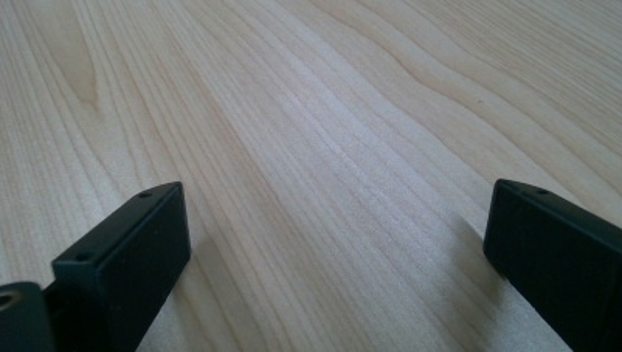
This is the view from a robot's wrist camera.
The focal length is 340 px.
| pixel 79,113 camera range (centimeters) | 12.0 |
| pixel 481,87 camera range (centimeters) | 12.8 |
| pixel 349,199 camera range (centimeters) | 10.6 |
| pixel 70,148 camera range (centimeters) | 11.3 |
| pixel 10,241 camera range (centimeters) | 9.8 |
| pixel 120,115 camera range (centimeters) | 11.9 |
